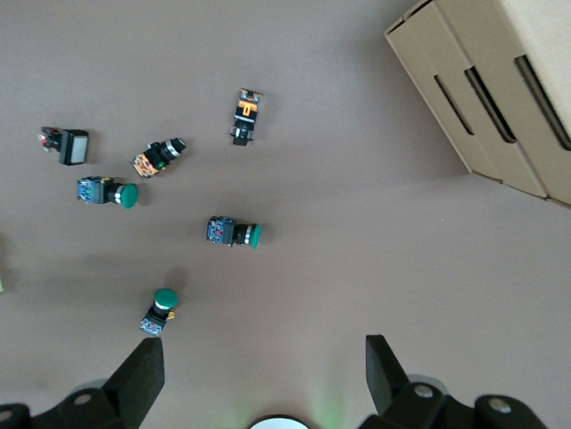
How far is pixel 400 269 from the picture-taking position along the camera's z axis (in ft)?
1.847

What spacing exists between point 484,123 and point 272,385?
54.9cm

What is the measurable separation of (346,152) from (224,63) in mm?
212

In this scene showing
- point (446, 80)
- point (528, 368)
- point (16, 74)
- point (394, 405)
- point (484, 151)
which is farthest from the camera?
point (528, 368)

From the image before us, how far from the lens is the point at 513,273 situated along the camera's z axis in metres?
0.562

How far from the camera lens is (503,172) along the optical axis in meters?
0.407

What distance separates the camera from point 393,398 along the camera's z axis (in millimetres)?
113

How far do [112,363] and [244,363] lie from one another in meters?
0.242

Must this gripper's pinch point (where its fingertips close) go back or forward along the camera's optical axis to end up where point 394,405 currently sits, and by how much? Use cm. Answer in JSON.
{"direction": "back", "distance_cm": 6.5}

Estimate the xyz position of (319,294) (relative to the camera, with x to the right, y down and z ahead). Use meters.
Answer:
(0.054, 0.132, 0.579)

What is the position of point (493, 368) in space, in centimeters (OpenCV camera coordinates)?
(37.4, 27.6, 62.0)

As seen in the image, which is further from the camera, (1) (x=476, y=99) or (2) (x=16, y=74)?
(2) (x=16, y=74)

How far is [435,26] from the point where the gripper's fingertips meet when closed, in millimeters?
326

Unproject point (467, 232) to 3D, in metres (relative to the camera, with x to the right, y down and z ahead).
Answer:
(0.285, 0.027, 0.542)

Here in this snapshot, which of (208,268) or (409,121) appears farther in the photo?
(208,268)

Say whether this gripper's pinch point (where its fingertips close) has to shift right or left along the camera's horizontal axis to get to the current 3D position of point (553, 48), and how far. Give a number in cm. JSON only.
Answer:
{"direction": "right", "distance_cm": 19.5}

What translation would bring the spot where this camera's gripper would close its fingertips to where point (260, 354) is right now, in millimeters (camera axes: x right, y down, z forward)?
(-37, 188, 454)

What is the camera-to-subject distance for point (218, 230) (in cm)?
51.9

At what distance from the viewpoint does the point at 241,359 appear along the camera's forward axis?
622 mm

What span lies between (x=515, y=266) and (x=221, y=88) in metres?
0.538

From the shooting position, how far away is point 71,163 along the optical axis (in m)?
0.492

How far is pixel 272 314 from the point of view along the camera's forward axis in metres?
0.592

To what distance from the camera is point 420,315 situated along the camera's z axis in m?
0.588

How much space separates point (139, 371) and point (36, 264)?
57.9 centimetres

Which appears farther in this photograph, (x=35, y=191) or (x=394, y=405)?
(x=35, y=191)

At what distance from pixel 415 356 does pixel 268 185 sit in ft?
1.321

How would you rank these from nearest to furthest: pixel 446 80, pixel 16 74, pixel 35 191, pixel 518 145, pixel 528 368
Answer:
1. pixel 518 145
2. pixel 446 80
3. pixel 16 74
4. pixel 35 191
5. pixel 528 368
